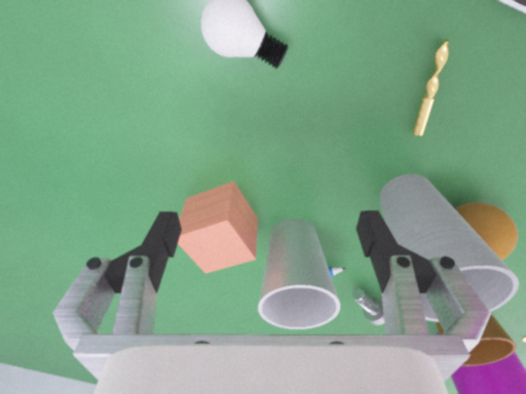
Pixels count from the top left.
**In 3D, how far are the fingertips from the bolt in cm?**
It measures 29.9 centimetres.

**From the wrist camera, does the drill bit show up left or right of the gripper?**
right

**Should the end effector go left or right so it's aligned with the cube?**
Confirmed: left.

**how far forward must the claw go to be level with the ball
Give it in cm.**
8.3 centimetres more.

